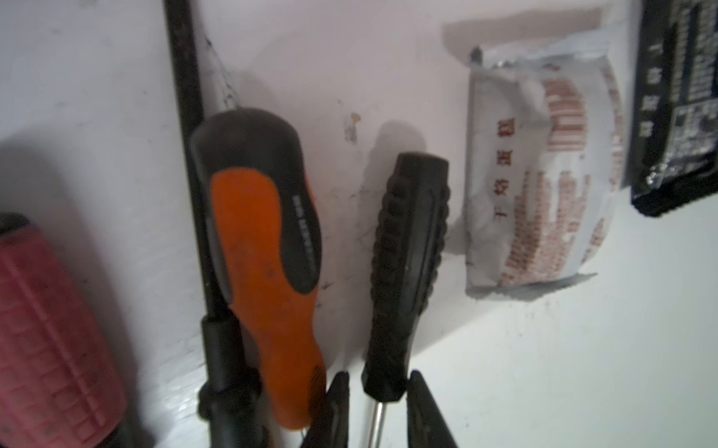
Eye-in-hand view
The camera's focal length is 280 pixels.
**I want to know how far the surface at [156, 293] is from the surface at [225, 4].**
73 millimeters

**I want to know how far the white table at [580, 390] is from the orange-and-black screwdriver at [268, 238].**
160 millimeters

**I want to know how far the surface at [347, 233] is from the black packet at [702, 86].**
119 millimeters

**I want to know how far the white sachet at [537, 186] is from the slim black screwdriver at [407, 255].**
40 millimeters

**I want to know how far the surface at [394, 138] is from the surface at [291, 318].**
55 millimeters

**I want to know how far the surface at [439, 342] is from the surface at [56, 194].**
120 millimeters

